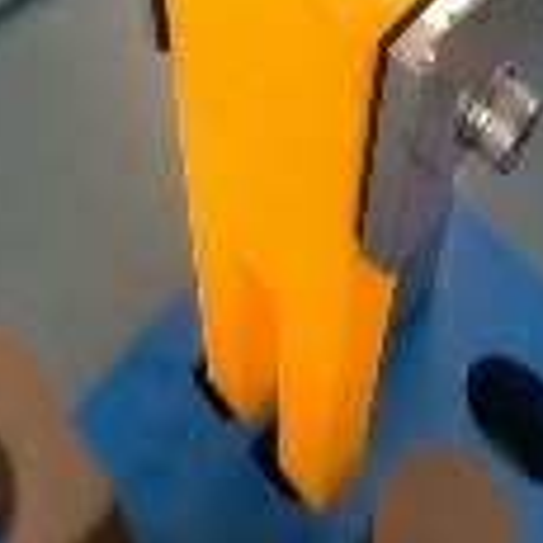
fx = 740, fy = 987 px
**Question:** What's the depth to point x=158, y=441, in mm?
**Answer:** 272

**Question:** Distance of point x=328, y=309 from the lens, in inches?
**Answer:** 6.2

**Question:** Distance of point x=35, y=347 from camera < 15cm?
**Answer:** no

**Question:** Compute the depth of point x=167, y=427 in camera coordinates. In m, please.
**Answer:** 0.275

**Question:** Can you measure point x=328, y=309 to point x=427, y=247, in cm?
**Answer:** 11.7

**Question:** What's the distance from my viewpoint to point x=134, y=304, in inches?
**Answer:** 13.9

